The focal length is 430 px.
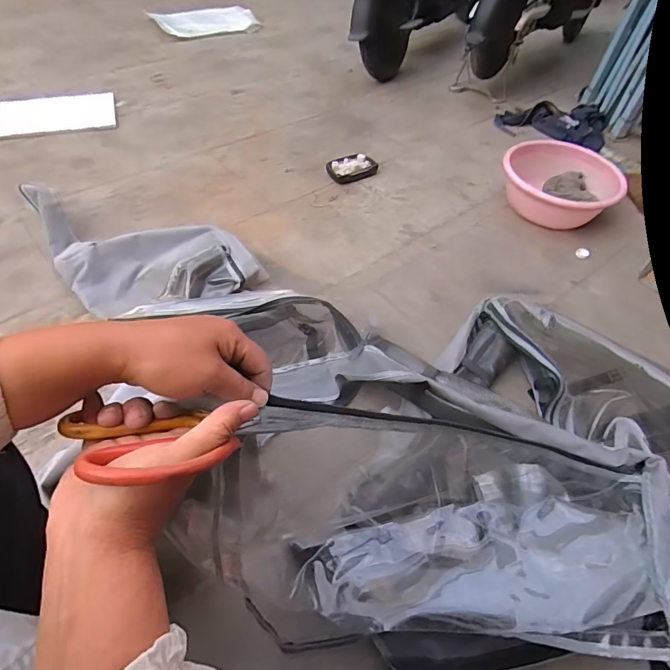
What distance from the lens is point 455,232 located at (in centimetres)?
128.6

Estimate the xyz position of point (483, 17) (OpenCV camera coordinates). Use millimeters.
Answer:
(588, -1261, 1715)

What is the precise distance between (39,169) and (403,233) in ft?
3.85

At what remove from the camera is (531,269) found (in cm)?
118.0

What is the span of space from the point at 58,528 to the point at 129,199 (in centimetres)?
122.4

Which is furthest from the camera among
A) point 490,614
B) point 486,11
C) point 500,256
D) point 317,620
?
point 486,11

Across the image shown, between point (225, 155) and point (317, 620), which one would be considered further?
point (225, 155)

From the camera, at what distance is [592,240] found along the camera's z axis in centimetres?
129.4

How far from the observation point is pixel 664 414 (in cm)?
78.6

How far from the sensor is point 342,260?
116.4cm

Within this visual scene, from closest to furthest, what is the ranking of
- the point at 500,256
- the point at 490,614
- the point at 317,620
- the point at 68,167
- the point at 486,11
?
1. the point at 490,614
2. the point at 317,620
3. the point at 500,256
4. the point at 68,167
5. the point at 486,11

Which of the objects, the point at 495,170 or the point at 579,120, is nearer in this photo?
the point at 495,170

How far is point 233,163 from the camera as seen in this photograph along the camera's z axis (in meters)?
1.47

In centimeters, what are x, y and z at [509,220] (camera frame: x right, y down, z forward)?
(54.5, -35.8, 135.0)

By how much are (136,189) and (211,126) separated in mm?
464

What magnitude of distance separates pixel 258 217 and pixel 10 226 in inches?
26.27

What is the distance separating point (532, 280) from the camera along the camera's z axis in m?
1.15

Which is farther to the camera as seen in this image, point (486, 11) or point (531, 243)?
point (486, 11)

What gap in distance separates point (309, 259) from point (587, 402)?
725 mm

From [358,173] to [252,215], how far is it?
0.41m

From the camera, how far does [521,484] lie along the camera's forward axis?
2.191 feet

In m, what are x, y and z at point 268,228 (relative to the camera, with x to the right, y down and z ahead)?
(-0.191, -0.304, 1.233)

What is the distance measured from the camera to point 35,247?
44.46 inches
